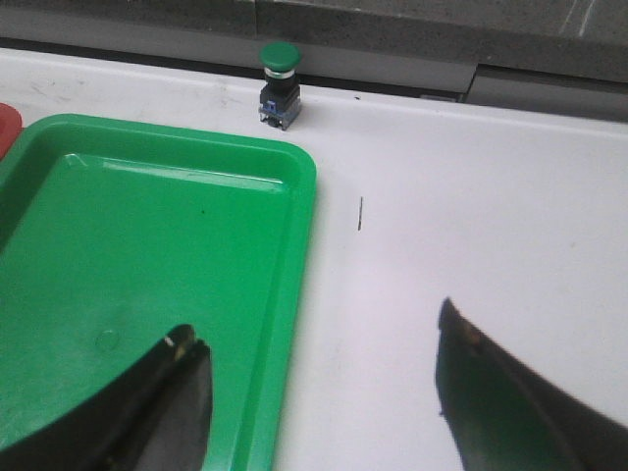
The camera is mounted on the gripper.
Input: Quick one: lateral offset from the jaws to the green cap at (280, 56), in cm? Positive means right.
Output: -3.4
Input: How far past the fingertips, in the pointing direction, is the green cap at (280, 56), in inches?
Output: 14.4
